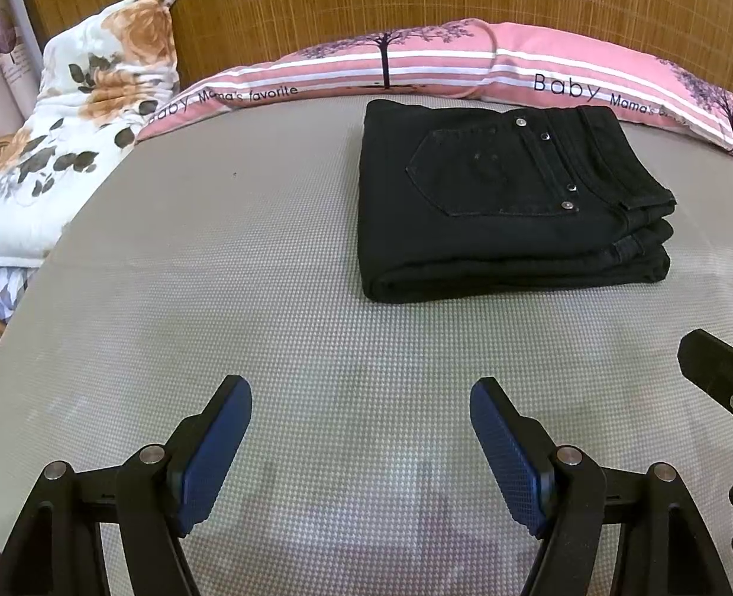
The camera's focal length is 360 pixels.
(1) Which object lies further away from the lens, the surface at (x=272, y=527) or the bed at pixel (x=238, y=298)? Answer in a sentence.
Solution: Looking at the surface at (x=272, y=527) and the bed at pixel (x=238, y=298), the one further back is the bed at pixel (x=238, y=298).
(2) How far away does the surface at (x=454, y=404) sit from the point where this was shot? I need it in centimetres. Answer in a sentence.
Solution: The surface at (x=454, y=404) sits 20.2 cm from the camera.
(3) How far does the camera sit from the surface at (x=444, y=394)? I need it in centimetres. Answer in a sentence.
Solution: From the lens, the surface at (x=444, y=394) is about 20.7 cm away.
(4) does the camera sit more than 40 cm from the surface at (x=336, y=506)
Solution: No
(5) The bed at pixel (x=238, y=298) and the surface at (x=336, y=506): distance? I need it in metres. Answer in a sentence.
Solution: As the crow flies, the bed at pixel (x=238, y=298) to the surface at (x=336, y=506) is 0.165 m.
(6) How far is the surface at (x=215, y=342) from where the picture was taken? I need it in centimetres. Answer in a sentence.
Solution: The camera is separated from the surface at (x=215, y=342) by 24.3 cm.
